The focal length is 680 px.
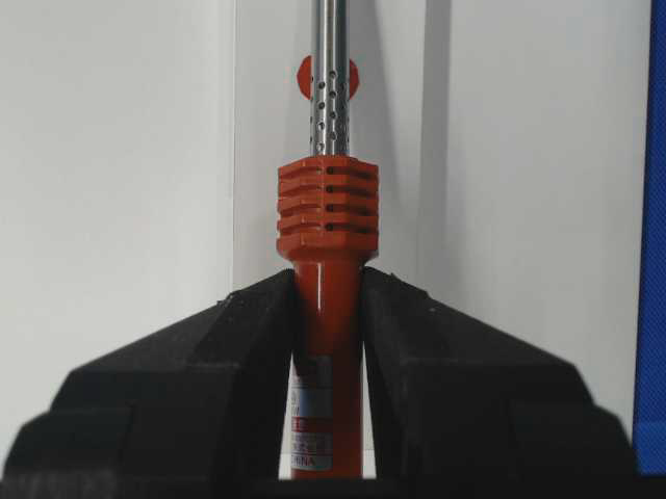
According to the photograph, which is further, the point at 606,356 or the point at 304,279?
the point at 606,356

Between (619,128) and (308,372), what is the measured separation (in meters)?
0.138

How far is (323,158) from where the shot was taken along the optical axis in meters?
0.151

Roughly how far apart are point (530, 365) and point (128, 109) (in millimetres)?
159

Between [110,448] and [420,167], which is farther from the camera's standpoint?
[420,167]

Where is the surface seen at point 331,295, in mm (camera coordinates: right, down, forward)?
(1, 8, 150)

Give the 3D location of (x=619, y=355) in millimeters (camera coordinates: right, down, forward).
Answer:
(97, 32, 225)

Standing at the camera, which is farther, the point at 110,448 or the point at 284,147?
the point at 284,147

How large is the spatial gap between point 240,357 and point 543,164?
158 millimetres

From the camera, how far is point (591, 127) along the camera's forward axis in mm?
218

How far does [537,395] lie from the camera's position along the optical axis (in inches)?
3.06

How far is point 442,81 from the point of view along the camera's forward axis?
0.211 metres

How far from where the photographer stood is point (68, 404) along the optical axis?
7.6 centimetres

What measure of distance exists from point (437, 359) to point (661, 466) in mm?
188

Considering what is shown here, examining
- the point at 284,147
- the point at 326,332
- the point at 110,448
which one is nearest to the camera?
the point at 110,448

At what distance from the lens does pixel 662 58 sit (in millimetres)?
221

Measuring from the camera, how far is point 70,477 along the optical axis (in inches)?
2.57

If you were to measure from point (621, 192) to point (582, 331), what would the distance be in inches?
1.85

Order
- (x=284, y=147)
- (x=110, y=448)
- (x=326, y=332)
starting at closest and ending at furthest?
(x=110, y=448) < (x=326, y=332) < (x=284, y=147)

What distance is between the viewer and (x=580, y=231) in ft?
0.721

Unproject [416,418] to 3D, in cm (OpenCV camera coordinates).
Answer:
(1.0, 1.8, 7.5)

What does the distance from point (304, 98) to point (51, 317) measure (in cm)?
10.1

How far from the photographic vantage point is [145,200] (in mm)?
205
